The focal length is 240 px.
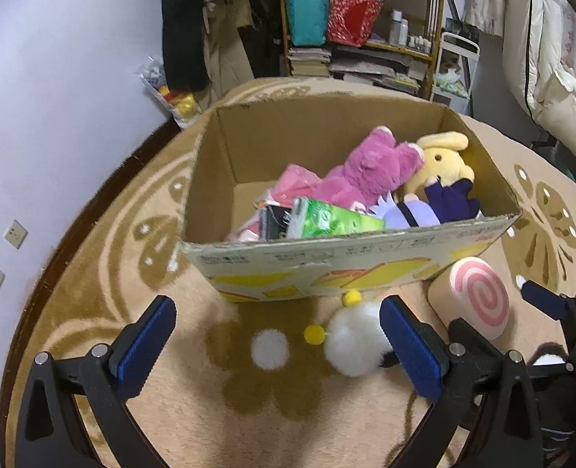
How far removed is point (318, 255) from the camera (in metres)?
0.132

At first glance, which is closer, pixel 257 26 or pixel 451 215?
pixel 451 215

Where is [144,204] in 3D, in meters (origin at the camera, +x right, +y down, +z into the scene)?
(-0.199, -0.040, 0.296)

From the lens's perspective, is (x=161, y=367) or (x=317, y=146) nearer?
(x=161, y=367)

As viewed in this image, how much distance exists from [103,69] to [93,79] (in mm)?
60

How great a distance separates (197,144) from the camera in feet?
0.518

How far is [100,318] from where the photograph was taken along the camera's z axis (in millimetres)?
206

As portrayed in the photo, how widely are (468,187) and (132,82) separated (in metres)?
1.235

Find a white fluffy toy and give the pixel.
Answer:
(353, 341)

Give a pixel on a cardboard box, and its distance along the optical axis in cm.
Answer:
(321, 262), 14.2 cm

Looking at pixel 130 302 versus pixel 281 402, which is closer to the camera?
pixel 281 402

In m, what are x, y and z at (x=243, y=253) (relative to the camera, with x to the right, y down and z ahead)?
(-0.023, 0.010, 0.122)

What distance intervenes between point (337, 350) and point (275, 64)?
1.228m

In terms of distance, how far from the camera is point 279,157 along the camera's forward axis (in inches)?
9.87

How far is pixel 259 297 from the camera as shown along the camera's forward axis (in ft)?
0.648

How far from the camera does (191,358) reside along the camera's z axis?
180 mm

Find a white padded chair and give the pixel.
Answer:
(551,68)

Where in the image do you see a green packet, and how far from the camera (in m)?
(329, 222), 0.167 m

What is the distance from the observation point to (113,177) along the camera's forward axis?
89.9 centimetres

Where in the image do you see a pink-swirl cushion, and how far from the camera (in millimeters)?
(476, 297), 151 millimeters

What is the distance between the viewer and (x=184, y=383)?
0.544 feet

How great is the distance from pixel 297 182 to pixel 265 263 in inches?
4.96

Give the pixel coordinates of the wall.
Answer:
[44,88]
